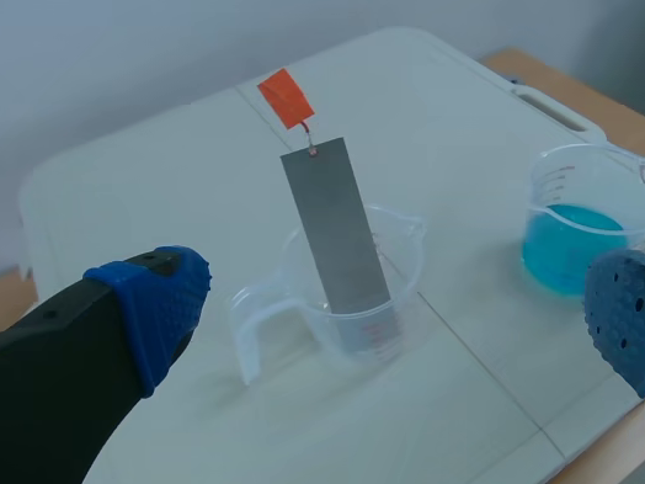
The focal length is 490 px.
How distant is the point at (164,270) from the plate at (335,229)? approx 23.8 centimeters
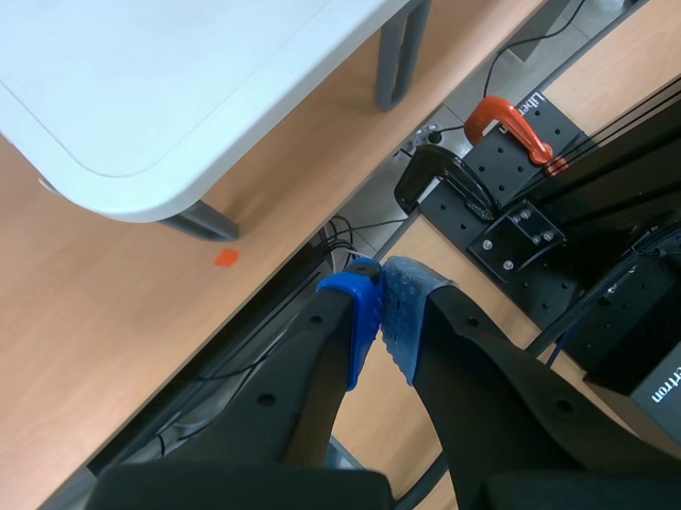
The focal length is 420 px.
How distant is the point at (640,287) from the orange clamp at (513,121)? approx 22.1 centimeters
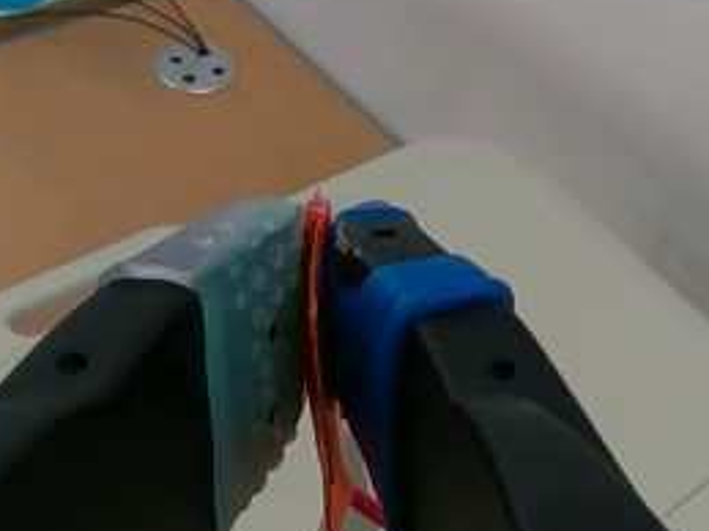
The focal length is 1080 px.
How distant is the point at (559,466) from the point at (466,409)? approx 1.1 centimeters
